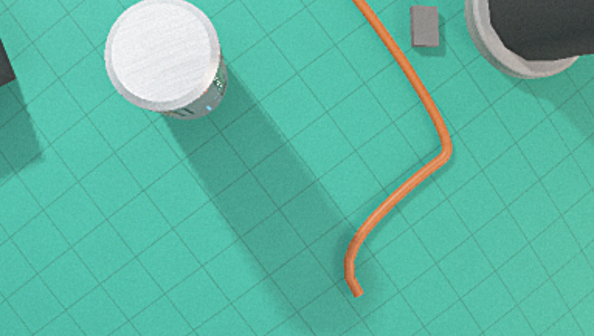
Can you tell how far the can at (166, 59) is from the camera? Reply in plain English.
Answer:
Relative to the camera, the can at (166, 59) sits at a depth of 28.4 cm.
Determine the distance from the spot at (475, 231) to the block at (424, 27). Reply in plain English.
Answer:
distance from the spot at (475, 231) to the block at (424, 27) is roughly 14.2 cm
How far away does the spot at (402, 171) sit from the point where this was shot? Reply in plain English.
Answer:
In camera coordinates, the spot at (402, 171) has a depth of 43.1 cm.
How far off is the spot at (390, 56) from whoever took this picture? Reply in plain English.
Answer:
The photo places the spot at (390, 56) at a depth of 42.7 cm.
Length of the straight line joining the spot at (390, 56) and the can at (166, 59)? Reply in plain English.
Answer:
As the crow flies, the spot at (390, 56) to the can at (166, 59) is 18.8 cm.
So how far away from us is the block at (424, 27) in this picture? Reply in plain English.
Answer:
The range from the camera to the block at (424, 27) is 42.0 cm.
